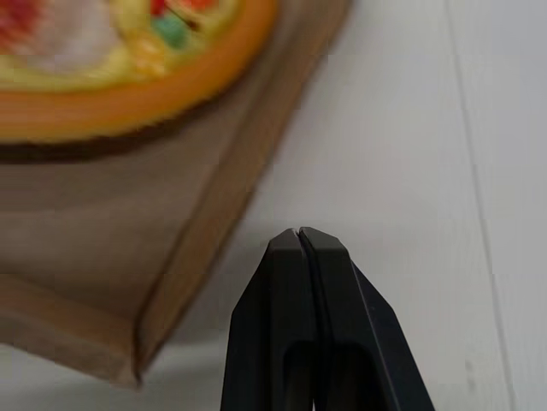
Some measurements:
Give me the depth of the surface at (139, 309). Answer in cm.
~9.6 centimeters.
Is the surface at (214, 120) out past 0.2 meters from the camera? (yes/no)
No.
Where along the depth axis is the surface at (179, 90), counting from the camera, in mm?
~107 millimeters.
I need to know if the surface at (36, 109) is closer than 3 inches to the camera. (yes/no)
No.
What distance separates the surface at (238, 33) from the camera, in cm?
~13.0 centimeters.
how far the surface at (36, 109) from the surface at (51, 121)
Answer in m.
~0.005 meters.
